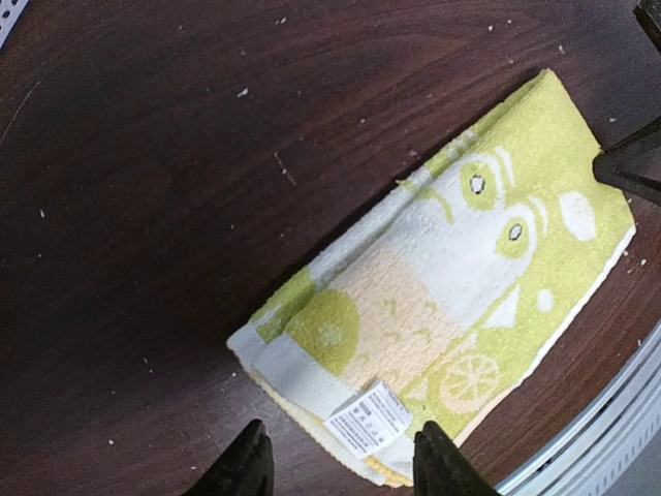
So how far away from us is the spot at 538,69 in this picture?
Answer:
It's roughly 18.3cm from the lens.
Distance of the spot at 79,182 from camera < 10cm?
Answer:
no
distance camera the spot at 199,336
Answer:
It's 15.2cm away.
